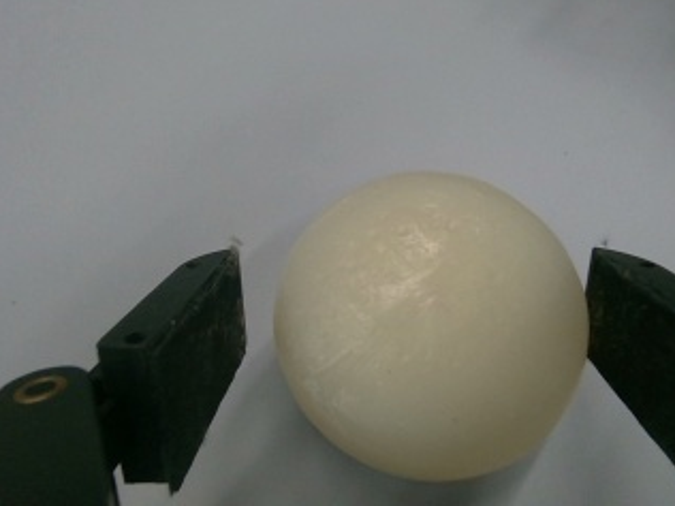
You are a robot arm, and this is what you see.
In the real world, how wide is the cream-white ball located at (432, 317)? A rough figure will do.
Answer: 6 cm
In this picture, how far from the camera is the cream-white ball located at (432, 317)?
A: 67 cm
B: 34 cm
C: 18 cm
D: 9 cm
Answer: D
